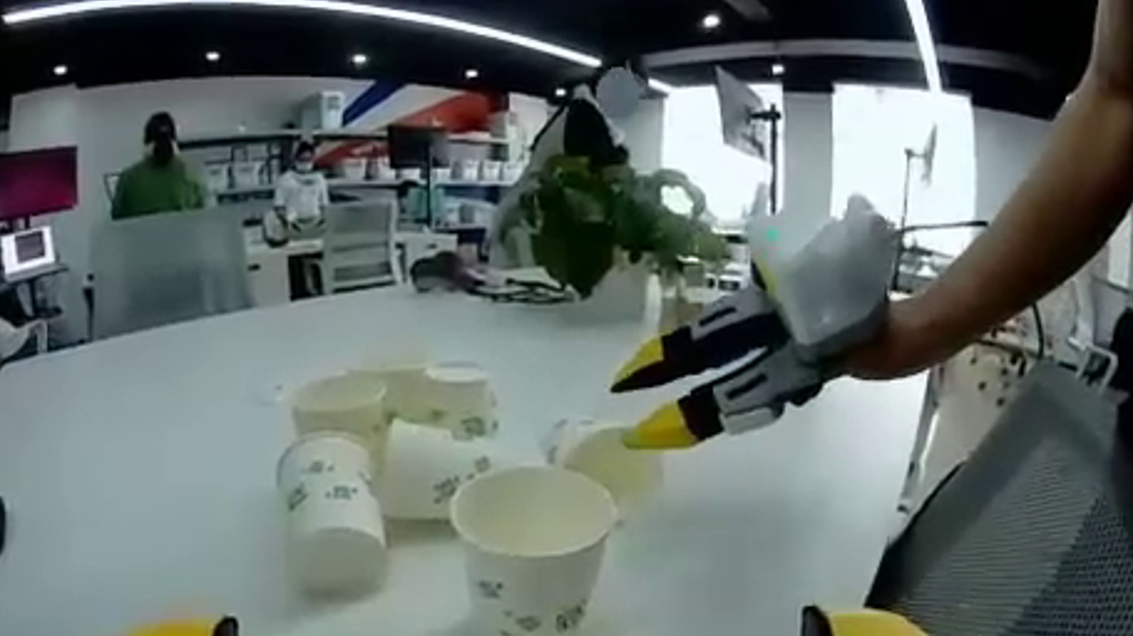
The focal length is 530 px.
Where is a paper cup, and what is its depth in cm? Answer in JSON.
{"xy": [428, 463], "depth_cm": 32.1}
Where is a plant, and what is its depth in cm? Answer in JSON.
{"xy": [590, 214], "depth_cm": 82.0}
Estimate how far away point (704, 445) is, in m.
0.463
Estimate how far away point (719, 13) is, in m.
3.880
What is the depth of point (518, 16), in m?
4.237
